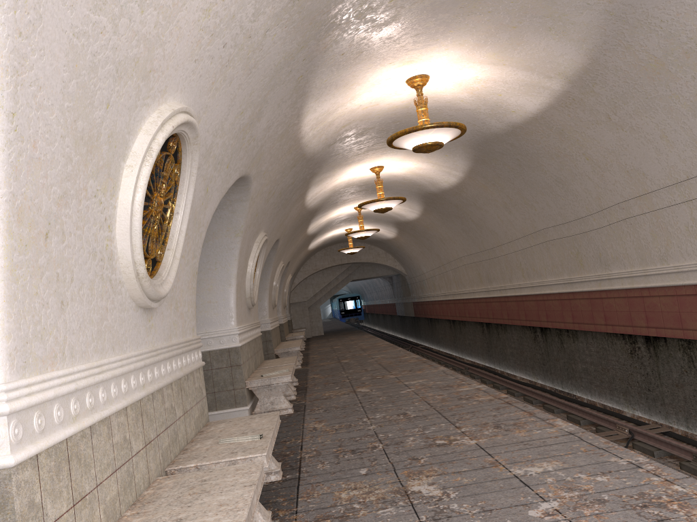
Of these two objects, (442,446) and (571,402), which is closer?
(442,446)

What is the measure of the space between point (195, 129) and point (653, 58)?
4.66 metres

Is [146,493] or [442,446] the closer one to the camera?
[146,493]

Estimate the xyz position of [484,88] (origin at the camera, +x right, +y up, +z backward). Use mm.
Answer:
(1793, 2276, -7932)

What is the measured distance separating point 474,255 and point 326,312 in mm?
49101

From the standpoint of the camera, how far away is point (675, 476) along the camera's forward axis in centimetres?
369

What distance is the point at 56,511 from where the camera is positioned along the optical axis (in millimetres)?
2157

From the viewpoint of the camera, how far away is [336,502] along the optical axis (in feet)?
13.5

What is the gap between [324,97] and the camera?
685 cm

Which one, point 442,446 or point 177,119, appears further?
point 442,446

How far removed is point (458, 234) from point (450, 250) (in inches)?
69.1

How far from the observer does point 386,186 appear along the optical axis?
47.8 feet

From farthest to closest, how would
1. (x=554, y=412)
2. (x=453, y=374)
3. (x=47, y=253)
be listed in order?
(x=554, y=412) > (x=453, y=374) > (x=47, y=253)

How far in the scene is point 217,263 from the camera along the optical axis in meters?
7.81

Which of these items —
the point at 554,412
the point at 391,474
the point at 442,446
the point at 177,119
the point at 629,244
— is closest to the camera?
the point at 177,119

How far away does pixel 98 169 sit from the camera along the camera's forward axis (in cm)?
271

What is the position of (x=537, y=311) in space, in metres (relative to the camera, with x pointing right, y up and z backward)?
(3.90, -1.05, -12.45)

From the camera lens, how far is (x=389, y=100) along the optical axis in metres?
8.26

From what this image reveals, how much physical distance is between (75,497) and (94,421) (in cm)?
34

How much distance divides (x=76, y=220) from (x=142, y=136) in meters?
0.75

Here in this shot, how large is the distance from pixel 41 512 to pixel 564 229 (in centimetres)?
960

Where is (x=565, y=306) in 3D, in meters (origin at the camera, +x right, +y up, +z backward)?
(3.97, -0.84, -11.05)

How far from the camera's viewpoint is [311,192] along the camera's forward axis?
39.0 ft
